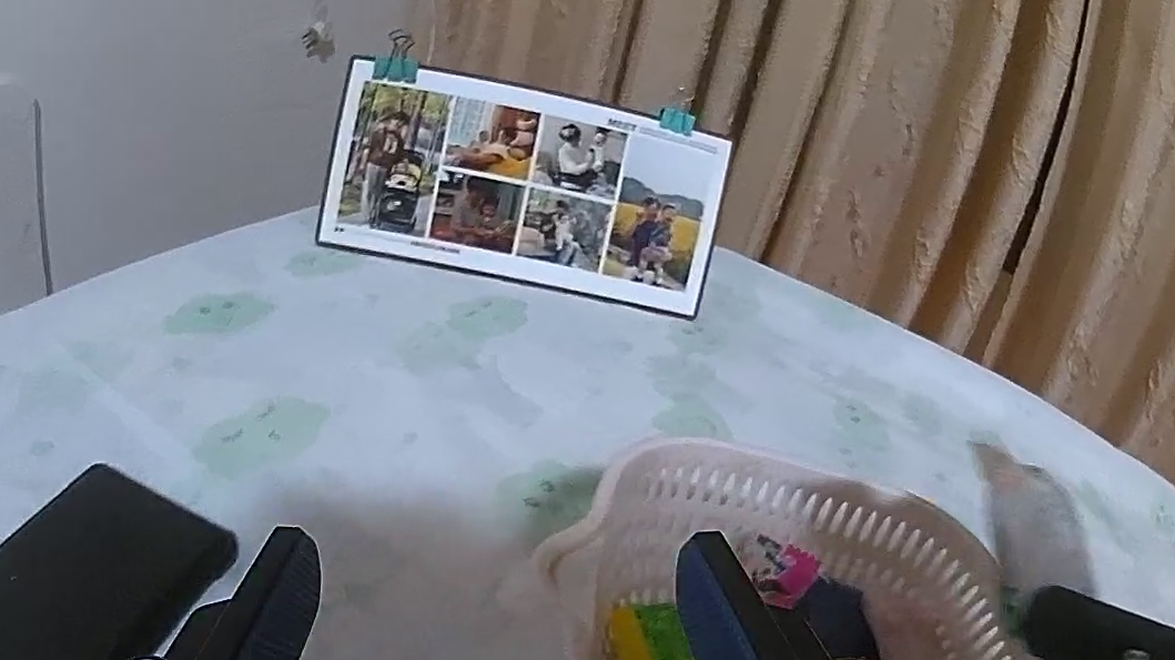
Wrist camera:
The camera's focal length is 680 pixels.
Measured from the camera, the closer of the flat black slab at (x=38, y=620) and the photo card at (x=526, y=188) is the flat black slab.
The width across the photo card at (x=526, y=188) works out to 141mm.
The pink slotted basket at (x=803, y=520) sits 231mm from the camera.
The maximum extent of the photo card at (x=526, y=188) is roughly 289mm.
